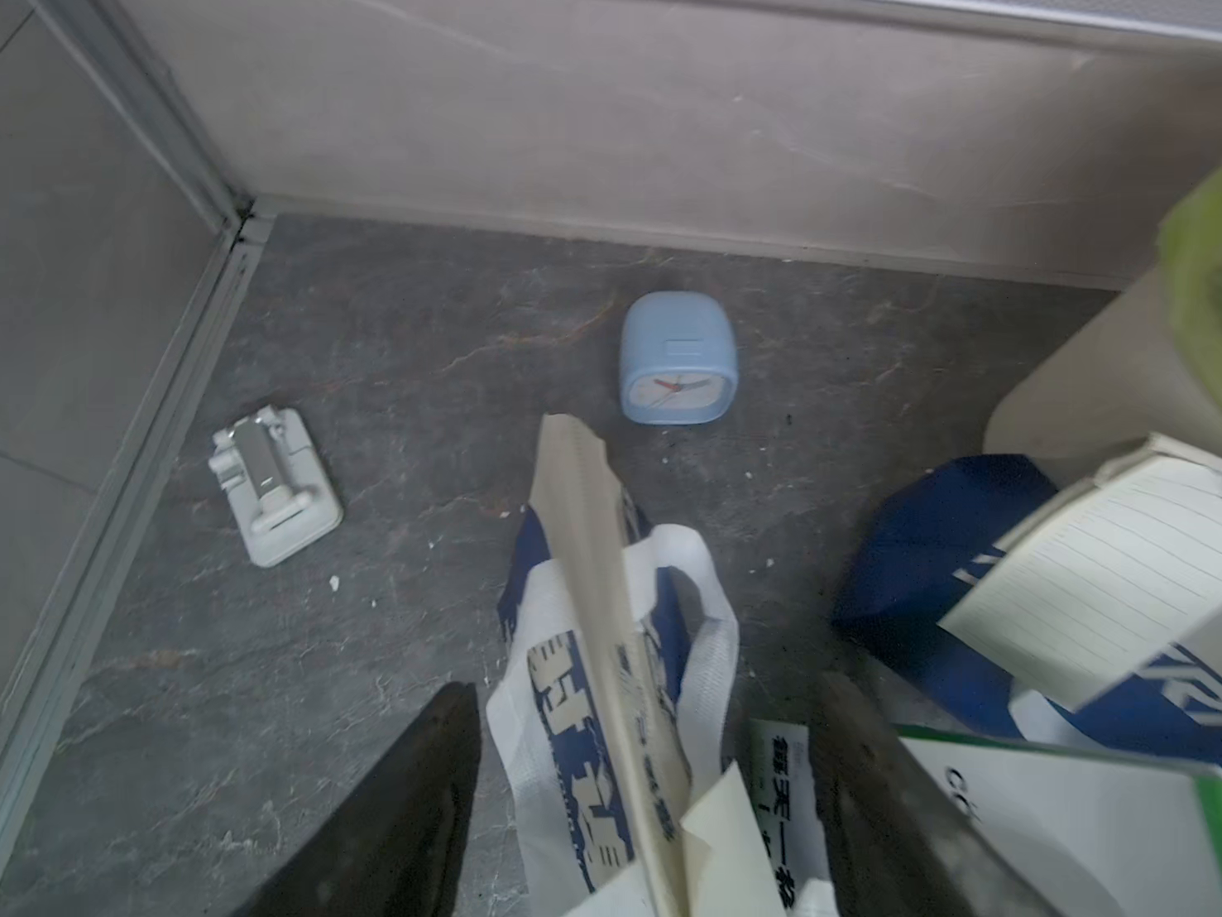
> From this photo, how wide is the light blue clock in centimeters?
8.8 centimeters
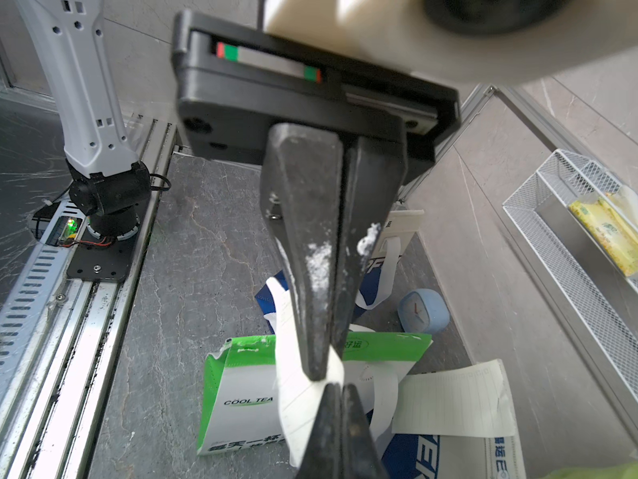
> From this photo, how wide is the round-cornered pale blue clock in centimeters?
10.6 centimeters
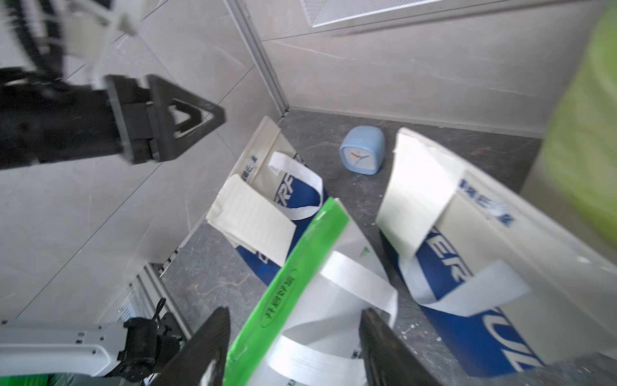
> From this photo, how wide is the small blue clock in centimeters?
10.0 centimeters
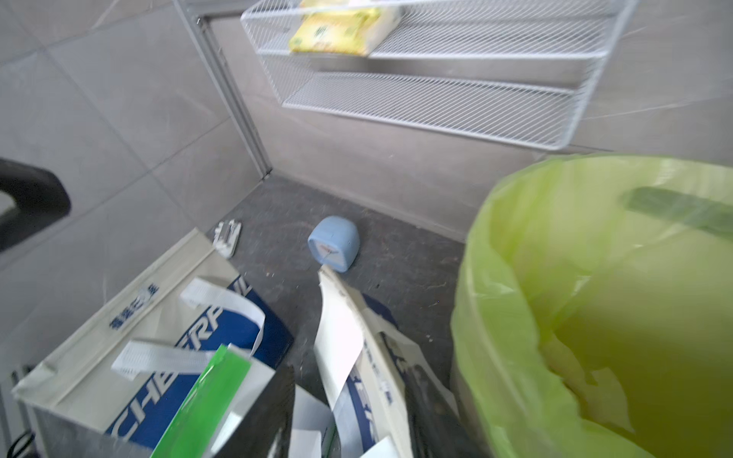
> From this photo, how wide is the pale blue alarm clock in centimeters?
9.7 centimeters
